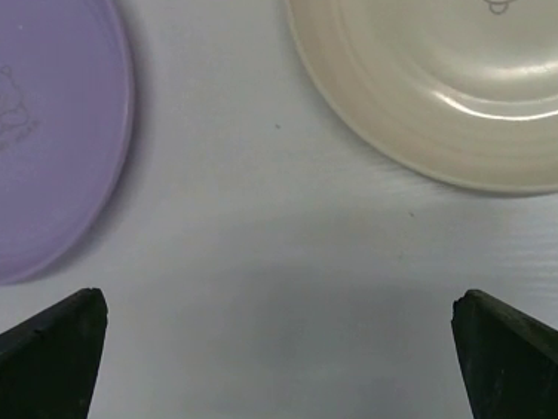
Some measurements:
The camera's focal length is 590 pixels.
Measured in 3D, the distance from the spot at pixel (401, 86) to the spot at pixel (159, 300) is 16.2 centimetres.
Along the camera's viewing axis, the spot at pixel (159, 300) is 30.6 centimetres out.
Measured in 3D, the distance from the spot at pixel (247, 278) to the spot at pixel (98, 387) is 10.8 centimetres.
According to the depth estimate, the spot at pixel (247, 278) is 29.1 centimetres from the camera.
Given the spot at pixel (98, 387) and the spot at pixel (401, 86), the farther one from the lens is the spot at pixel (98, 387).
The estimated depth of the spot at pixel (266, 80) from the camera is 28.4 centimetres.
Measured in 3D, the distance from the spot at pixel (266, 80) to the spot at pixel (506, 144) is 11.5 centimetres.
